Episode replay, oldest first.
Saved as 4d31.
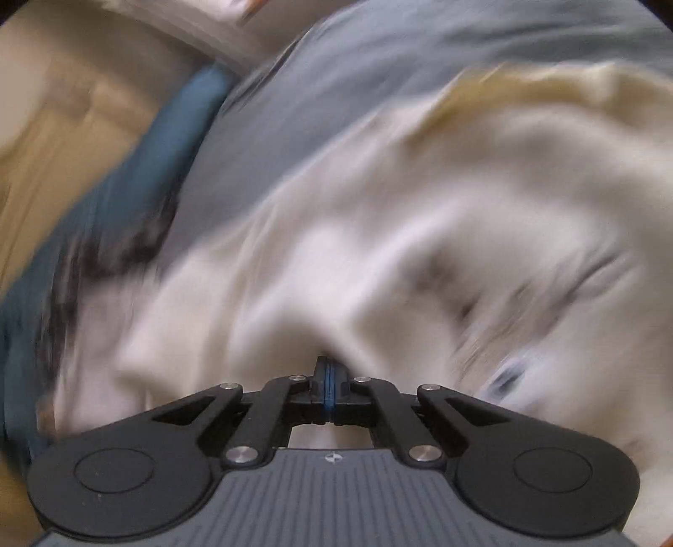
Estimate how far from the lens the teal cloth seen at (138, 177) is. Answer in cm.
57.9

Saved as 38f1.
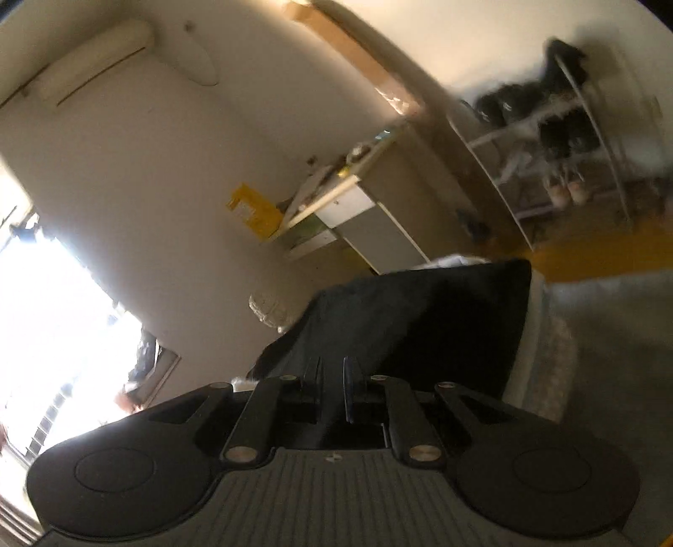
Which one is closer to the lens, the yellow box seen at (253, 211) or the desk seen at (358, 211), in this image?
desk

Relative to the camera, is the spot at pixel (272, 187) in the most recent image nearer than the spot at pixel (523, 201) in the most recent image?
No

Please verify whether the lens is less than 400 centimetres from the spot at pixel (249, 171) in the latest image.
Yes

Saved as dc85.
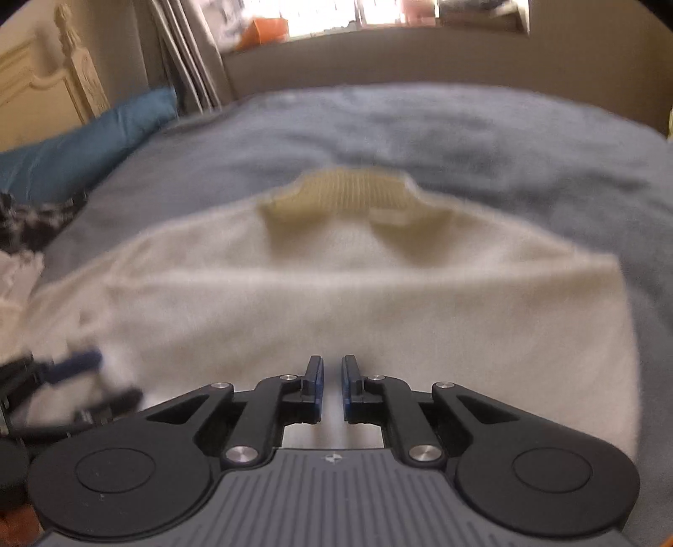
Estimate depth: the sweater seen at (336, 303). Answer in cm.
19.7

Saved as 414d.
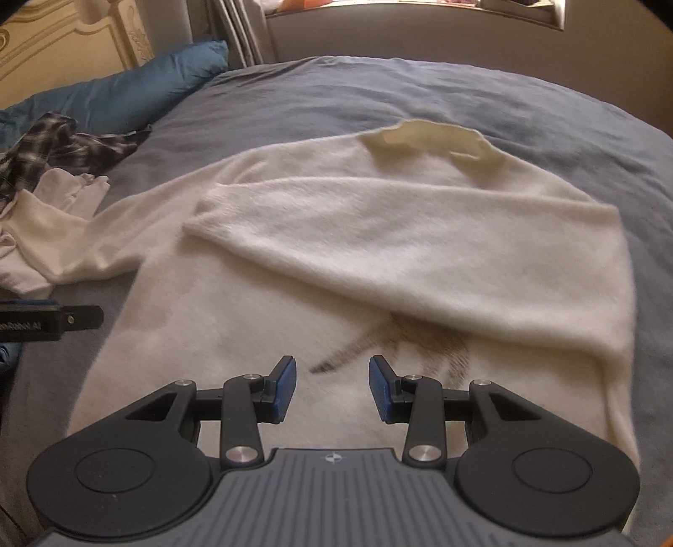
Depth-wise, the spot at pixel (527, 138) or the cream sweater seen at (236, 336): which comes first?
cream sweater seen at (236, 336)

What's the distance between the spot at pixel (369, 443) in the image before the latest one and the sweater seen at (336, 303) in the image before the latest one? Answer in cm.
8.9

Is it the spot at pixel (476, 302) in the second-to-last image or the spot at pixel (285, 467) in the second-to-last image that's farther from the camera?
spot at pixel (476, 302) in the second-to-last image

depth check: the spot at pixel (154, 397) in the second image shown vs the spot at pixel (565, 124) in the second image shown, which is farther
spot at pixel (154, 397) in the second image shown

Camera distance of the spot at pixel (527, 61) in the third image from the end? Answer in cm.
66.8

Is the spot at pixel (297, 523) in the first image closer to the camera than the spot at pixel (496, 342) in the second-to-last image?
Yes

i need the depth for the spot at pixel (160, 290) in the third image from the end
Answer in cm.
139.9

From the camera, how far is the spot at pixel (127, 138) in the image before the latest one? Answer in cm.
67.3

